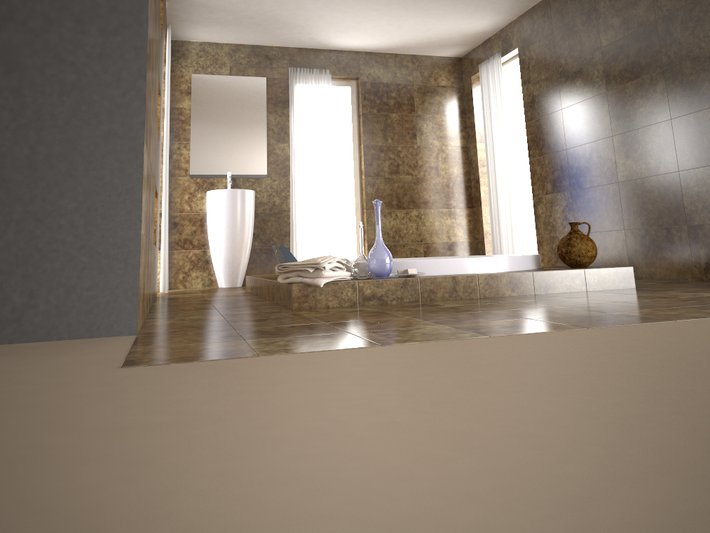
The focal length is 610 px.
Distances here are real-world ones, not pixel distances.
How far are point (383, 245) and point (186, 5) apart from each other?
330 centimetres

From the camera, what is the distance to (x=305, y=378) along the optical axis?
1.35 metres

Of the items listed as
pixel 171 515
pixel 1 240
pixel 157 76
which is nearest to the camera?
pixel 171 515

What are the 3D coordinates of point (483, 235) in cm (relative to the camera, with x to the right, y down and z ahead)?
(140, -34, 668)

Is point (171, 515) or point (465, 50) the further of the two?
point (465, 50)

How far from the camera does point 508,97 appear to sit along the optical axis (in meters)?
6.59

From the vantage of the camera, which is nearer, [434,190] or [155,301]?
[155,301]

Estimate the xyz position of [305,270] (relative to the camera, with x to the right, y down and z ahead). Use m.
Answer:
(-0.24, 0.01, 3.06)

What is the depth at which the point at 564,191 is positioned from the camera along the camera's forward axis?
5.22 meters

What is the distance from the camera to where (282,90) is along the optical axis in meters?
6.23

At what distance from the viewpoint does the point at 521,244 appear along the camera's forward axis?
6.62m

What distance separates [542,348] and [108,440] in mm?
1061

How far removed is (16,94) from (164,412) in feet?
5.27

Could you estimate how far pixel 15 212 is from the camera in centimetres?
214

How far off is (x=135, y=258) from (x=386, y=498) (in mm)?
1784

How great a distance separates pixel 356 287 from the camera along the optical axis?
3131 mm

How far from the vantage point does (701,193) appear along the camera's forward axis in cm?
386

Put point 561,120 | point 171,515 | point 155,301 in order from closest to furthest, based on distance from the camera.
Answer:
point 171,515 → point 155,301 → point 561,120

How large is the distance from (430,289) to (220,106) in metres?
3.74

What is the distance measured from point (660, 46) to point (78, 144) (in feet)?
12.4

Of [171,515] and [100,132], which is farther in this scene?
[100,132]

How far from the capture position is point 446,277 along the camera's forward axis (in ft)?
10.7

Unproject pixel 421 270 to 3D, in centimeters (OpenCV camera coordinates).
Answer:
(36, 2, 340)
